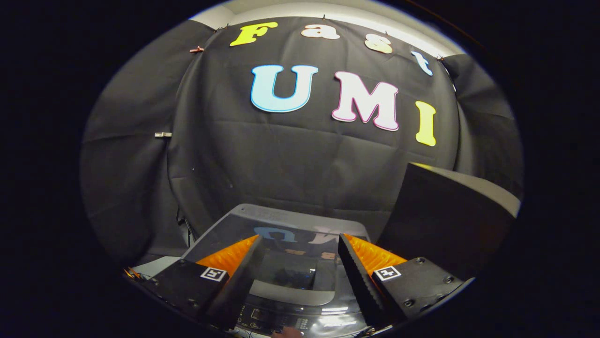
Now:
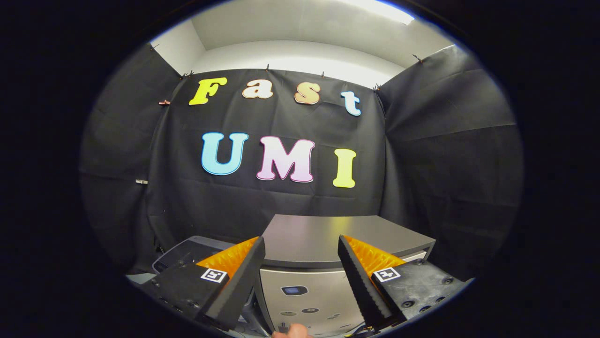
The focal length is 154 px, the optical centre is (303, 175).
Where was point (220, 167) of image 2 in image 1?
[280, 102]
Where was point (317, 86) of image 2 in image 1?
[386, 39]
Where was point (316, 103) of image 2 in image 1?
[390, 53]
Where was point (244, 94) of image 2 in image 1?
[304, 33]
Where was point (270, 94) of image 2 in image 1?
[336, 36]
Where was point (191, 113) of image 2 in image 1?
[233, 53]
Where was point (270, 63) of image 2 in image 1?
[325, 14]
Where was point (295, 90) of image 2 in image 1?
[364, 38]
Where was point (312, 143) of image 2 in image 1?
[395, 88]
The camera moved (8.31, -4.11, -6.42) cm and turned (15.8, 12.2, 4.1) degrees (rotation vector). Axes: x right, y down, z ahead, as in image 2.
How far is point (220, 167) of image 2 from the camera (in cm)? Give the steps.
Same point in image 1: (280, 102)
Lens distortion: too large to triangulate
Estimated depth: about 28.5 cm
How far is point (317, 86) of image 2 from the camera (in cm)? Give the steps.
Same point in image 1: (386, 39)
Lens distortion: too large to triangulate
Estimated depth: about 36.0 cm
